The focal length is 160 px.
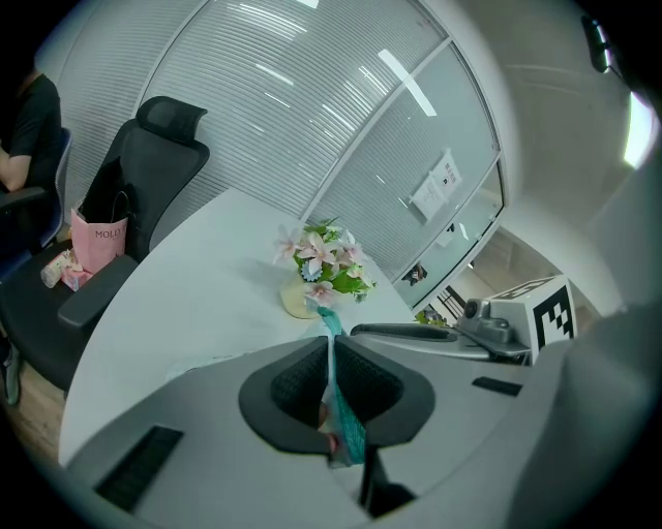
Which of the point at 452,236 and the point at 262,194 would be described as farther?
the point at 452,236

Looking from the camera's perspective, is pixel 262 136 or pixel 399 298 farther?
pixel 399 298

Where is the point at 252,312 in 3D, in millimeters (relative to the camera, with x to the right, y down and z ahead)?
(-140, 93, 259)

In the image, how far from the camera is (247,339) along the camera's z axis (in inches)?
8.46

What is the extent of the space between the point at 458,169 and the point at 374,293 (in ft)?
3.991

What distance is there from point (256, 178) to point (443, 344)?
863 millimetres

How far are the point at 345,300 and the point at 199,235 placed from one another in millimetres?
444

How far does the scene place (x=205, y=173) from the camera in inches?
22.27

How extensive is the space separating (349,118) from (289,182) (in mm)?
448

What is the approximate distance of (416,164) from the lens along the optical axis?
83.6 centimetres

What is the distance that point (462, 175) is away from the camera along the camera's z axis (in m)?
0.951

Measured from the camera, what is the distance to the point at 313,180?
29.81 inches

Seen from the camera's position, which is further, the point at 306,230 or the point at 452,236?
the point at 452,236

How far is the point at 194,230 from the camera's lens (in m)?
0.306

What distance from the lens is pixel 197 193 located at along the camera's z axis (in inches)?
23.64

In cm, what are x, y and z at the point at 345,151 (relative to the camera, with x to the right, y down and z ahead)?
(8.0, -55.8, 69.4)

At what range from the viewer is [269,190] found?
72.1cm

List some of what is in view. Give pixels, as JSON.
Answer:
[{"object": "teal pencil pouch", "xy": [347, 429]}]
